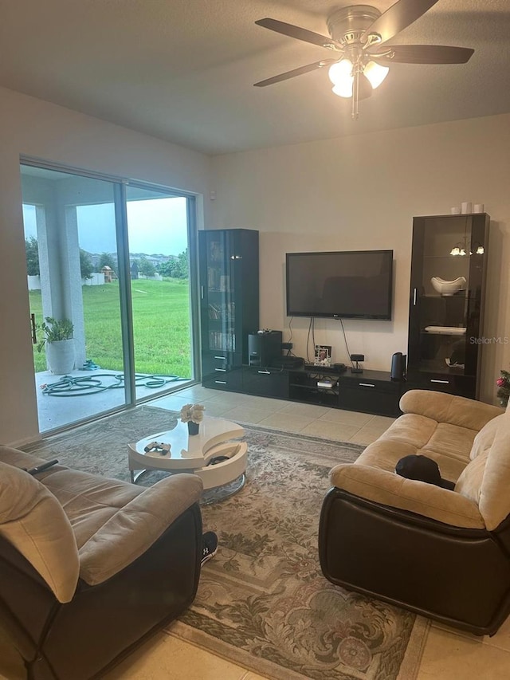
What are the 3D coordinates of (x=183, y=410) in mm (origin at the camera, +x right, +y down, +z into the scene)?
(-489, 481, 3191)

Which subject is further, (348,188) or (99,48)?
(348,188)

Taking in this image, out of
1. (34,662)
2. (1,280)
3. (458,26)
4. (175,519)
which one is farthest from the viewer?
(1,280)

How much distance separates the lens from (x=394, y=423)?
10.2 feet

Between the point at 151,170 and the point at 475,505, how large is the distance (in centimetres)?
451

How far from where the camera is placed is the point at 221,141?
5.15 m

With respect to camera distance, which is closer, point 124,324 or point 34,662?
point 34,662

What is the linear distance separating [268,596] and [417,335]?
304cm

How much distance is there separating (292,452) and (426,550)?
6.37ft

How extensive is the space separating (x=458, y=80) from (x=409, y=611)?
138 inches

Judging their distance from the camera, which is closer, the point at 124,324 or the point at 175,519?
the point at 175,519

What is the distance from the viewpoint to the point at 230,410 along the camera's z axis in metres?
4.88

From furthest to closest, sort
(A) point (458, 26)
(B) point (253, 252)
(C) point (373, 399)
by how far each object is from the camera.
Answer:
(B) point (253, 252)
(C) point (373, 399)
(A) point (458, 26)

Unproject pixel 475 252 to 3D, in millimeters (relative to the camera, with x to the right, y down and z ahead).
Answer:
(1983, -789, 4188)

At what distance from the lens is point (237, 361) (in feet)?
18.4

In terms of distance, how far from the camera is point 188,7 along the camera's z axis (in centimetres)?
248

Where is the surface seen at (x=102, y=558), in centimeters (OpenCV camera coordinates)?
(-52, 74, 158)

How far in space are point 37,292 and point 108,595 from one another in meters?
3.15

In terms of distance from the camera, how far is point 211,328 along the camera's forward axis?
230 inches

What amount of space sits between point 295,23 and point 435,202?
2542 mm

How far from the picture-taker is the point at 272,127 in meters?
4.64

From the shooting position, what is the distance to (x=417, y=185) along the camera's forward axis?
4.70 meters

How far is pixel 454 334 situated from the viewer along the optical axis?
4402 mm
